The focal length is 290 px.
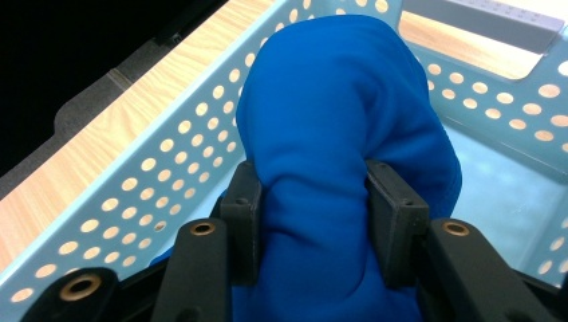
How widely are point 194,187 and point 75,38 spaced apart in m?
1.134

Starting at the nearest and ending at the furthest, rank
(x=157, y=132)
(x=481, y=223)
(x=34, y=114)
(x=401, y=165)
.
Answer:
(x=401, y=165)
(x=157, y=132)
(x=481, y=223)
(x=34, y=114)

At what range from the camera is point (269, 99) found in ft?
0.281

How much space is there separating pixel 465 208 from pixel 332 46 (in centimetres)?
15.7

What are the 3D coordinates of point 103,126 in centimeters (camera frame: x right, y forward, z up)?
(-17.5, 28.3, 3.3)

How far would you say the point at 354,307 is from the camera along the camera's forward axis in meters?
0.069

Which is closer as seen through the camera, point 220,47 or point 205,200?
point 205,200

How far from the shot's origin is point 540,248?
16.5 centimetres

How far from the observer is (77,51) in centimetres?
103.9

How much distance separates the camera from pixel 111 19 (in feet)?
3.482

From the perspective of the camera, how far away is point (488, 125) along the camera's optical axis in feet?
0.643

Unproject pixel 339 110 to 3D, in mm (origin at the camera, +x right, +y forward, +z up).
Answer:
(16, 82, 14)

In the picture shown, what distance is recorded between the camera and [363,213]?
7.9 centimetres

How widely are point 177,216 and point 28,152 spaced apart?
1.257m

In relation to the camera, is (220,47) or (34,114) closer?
(220,47)

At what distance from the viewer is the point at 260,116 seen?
0.280 ft

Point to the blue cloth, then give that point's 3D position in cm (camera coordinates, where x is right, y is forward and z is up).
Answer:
(335,153), at (1.4, 7.9, 0.2)

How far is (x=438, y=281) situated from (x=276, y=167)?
0.150ft
